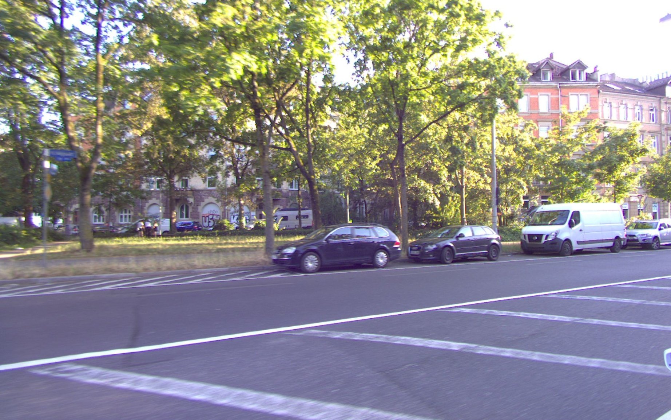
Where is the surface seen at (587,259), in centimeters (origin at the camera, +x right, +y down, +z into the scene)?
(910, 172, 1298)

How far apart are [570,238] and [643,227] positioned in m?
7.39

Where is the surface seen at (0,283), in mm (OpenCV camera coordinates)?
(-7886, 1664, 8414)

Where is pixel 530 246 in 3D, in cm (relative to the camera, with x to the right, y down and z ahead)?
(919, 166, 1693)

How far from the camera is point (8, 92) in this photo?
12.9 m

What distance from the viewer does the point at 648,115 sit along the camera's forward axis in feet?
144

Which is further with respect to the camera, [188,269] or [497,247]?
[497,247]

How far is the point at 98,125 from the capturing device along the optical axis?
46.1 feet

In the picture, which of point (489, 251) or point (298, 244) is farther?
point (489, 251)

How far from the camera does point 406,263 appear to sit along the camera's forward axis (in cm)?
1205

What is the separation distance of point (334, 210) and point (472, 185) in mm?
19083

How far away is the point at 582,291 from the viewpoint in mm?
6917

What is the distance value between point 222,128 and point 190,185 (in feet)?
77.3

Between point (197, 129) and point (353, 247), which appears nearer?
point (353, 247)

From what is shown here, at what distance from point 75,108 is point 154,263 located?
7.98m

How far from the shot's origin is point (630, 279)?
8.29 m

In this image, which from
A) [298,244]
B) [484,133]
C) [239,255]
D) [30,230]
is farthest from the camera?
[30,230]

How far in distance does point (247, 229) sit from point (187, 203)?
64.3 ft

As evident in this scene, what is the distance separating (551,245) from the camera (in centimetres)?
1625

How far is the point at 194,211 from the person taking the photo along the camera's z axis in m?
44.0

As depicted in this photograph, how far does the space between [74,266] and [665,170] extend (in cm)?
3601

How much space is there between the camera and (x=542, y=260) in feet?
41.6

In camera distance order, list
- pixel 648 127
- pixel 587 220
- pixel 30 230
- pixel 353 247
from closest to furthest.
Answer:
pixel 353 247
pixel 587 220
pixel 30 230
pixel 648 127
